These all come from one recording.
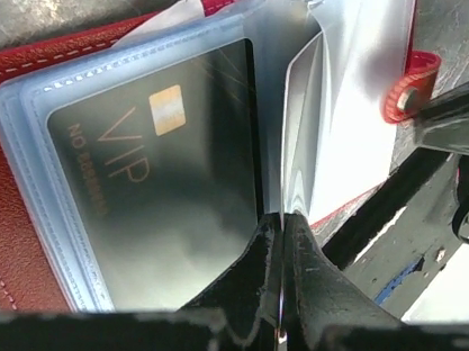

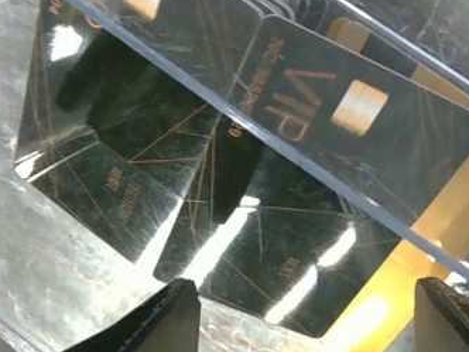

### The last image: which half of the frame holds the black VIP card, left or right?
Right.

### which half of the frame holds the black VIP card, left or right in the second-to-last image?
Left.

